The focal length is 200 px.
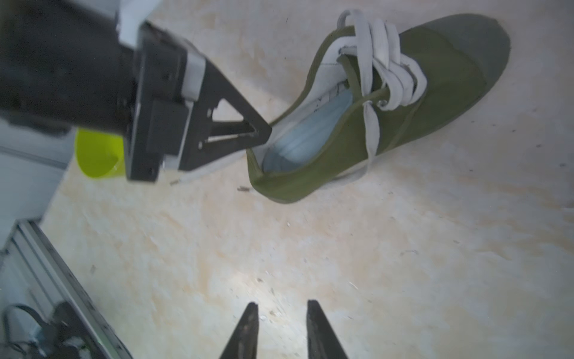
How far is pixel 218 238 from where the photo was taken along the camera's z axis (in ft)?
0.928

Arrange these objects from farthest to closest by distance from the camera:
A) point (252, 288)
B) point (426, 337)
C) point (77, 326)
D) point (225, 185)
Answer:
point (77, 326) > point (225, 185) > point (252, 288) > point (426, 337)

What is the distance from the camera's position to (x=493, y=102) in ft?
0.652

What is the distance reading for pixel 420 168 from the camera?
0.214m

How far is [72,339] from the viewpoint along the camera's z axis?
320 mm

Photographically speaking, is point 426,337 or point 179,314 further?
point 179,314

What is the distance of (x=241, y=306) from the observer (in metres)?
0.264

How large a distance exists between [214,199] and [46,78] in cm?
21.8

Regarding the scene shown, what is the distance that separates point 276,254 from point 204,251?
10.9 centimetres

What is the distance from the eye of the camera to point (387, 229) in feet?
0.718

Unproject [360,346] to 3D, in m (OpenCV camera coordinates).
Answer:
(0.083, 0.160, 0.217)

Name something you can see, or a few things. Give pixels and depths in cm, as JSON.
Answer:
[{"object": "shoe", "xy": [434, 93], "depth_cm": 17.2}]

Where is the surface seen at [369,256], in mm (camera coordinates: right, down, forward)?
(94, 71, 222)

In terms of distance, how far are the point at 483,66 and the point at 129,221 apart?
0.493 metres

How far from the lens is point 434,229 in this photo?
8.09 inches

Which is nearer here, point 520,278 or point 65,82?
point 65,82

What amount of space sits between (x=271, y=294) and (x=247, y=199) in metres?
0.117

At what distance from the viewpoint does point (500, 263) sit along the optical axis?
0.187 meters
